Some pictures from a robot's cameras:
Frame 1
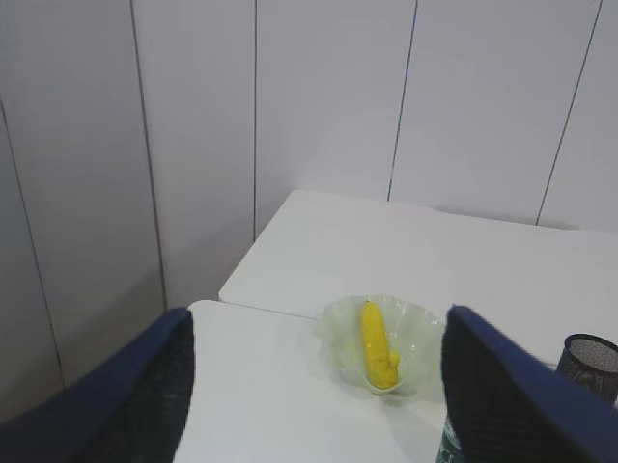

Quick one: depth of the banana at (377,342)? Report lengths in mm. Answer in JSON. {"value_mm": 740}
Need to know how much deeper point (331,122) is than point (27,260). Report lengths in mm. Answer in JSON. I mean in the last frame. {"value_mm": 176}
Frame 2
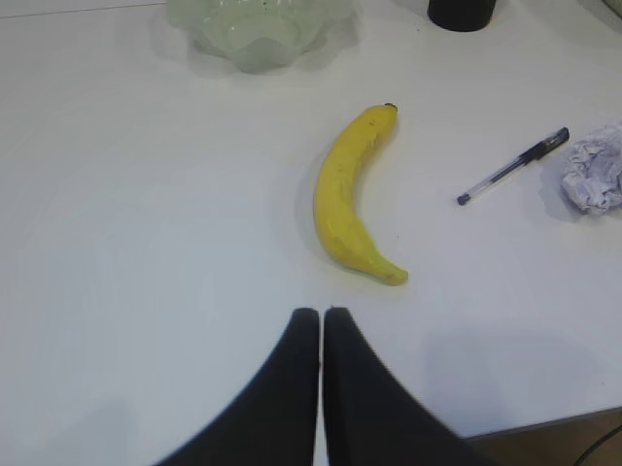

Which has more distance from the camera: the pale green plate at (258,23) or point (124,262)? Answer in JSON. {"value": "pale green plate at (258,23)"}
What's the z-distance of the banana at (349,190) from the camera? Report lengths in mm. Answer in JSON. {"value_mm": 395}
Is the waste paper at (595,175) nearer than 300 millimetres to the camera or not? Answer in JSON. {"value": false}
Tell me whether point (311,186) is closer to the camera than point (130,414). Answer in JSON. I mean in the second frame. {"value": false}
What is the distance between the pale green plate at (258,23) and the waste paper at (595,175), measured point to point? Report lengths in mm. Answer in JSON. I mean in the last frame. {"value_mm": 415}
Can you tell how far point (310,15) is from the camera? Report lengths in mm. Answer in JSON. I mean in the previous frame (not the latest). {"value_mm": 1199}
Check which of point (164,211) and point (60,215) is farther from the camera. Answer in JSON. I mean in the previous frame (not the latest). {"value": "point (164,211)"}
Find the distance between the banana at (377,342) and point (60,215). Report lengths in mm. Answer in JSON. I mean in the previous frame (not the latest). {"value_mm": 885}
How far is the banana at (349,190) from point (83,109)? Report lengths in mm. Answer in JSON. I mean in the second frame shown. {"value_mm": 307}
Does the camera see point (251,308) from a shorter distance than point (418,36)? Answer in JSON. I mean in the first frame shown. {"value": true}
